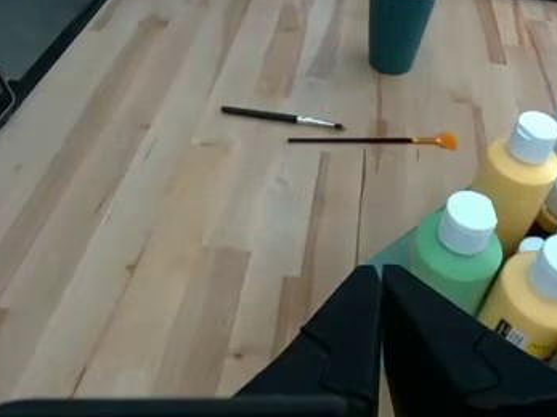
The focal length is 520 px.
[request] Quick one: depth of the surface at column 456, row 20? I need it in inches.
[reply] 28.0 in
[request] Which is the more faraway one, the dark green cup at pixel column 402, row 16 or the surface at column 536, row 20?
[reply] The surface at column 536, row 20
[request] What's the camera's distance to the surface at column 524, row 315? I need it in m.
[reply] 0.250 m
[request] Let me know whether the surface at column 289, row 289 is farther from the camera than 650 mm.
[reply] Nope
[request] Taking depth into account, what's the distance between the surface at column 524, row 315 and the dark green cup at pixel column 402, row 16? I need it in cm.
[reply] 39.8 cm
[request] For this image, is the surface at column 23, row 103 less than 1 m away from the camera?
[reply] Yep
